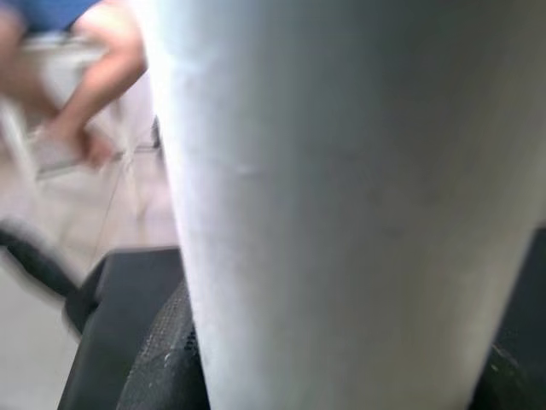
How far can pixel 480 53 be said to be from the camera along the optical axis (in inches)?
1.54

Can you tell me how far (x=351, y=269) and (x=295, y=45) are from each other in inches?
1.20

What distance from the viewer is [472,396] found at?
64mm

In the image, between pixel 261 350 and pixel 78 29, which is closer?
pixel 261 350

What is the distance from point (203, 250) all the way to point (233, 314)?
0.01 meters

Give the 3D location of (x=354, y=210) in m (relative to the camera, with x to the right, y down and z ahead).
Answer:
(0.011, 0.001, 0.046)

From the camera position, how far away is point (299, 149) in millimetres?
44

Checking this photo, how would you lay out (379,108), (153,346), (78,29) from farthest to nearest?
(78,29)
(153,346)
(379,108)

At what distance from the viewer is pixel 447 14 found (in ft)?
0.12

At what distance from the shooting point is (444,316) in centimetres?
5.4

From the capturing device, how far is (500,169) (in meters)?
0.05

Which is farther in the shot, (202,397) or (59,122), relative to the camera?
(59,122)

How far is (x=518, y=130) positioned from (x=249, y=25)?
0.04 meters

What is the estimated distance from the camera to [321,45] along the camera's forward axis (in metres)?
0.04

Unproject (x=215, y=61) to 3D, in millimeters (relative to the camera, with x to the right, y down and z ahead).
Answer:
(-7, -18, 44)

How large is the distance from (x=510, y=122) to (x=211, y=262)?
1.85 inches

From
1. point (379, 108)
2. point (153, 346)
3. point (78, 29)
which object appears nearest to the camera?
point (379, 108)

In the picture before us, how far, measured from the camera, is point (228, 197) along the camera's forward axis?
0.166 feet

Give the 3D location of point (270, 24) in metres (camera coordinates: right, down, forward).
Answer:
(0.000, -0.020, 0.040)

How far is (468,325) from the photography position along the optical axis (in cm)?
5.7

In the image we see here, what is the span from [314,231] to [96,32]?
3.466ft

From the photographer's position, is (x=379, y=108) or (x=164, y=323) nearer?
(x=379, y=108)

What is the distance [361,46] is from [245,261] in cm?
3.4
